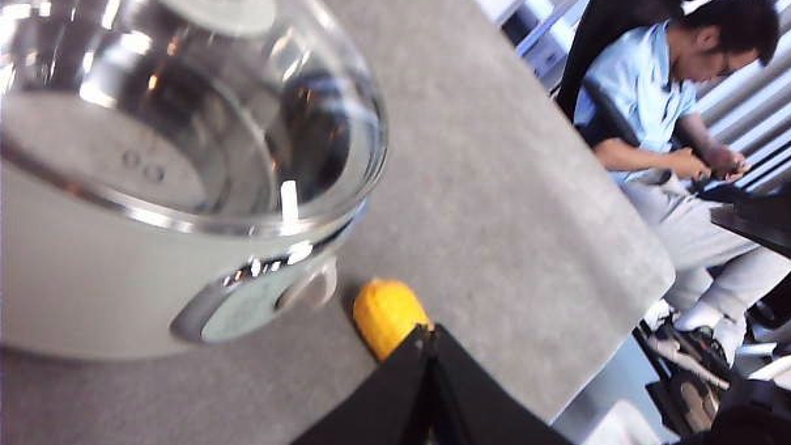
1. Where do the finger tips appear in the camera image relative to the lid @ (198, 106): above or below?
In the camera image, the finger tips are below the lid @ (198, 106).
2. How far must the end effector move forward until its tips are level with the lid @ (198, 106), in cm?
About 28.3 centimetres, forward only.
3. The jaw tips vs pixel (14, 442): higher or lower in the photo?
The jaw tips are higher in the photo.
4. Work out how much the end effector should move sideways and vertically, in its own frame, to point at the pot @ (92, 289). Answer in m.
To center the pot @ (92, 289) on the tool axis, the gripper moves 0.132 metres to the left and 0.034 metres down.
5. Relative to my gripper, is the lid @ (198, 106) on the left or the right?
Left, as far as I can tell.
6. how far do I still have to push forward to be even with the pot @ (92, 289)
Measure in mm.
About 95 millimetres.
